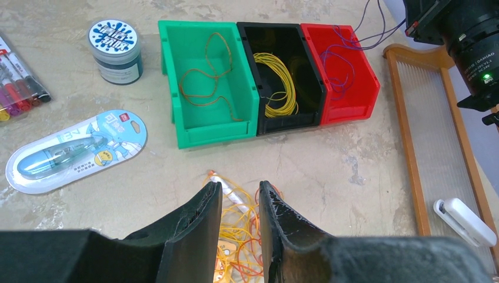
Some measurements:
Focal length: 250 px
Prompt: If this photo were turned upside down, would the white clip at pixel (465, 221) show up to the right or left of the blister pack at pixel (77, 150)?
A) left
B) right
Response: A

Prompt: Is it accurate to tell a viewer of this photo that the small jar at pixel (115, 50) sits on the left side of the white clip at pixel (465, 221)?
A) yes
B) no
Response: A

Prompt: Scanning the photo from top to bottom, do you reach the blister pack at pixel (77, 150) before the white clip at pixel (465, 221)?
A) no
B) yes
Response: B

